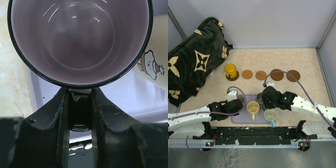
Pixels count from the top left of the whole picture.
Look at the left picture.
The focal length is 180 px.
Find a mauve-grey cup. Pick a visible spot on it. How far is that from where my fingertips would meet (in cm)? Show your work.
Where the fingertips would meet: pixel (81, 86), depth ≈ 14.9 cm
Mauve-grey cup: pixel (80, 22), depth ≈ 14.2 cm
Forward = object depth - fingertip depth = 14.2 - 14.9 = -0.7 cm
Right of the fingertips ≈ -0.1 cm
Down from the fingertips ≈ -5.2 cm
Total distance = √(forward² + right² + down²) = √((-0.7)² + (-0.1)² + (-5.2)²) = 5.2 cm
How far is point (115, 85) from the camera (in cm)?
21.8
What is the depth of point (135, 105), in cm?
22.7
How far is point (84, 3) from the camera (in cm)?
13.7
